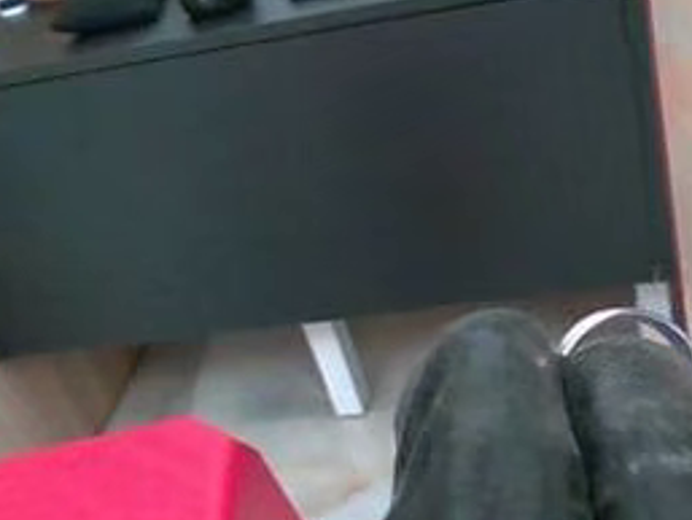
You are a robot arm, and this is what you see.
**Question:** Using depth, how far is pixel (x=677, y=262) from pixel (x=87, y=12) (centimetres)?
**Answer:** 79.6 centimetres.

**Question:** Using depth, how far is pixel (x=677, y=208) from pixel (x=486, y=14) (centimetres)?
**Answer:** 57.2 centimetres.

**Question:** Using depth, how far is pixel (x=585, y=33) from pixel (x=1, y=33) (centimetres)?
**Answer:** 59.3 centimetres.

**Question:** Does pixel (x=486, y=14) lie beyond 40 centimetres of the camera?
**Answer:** Yes.

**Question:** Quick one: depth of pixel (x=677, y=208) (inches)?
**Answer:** 14.7 inches.

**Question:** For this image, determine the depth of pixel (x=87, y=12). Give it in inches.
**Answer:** 41.7 inches.

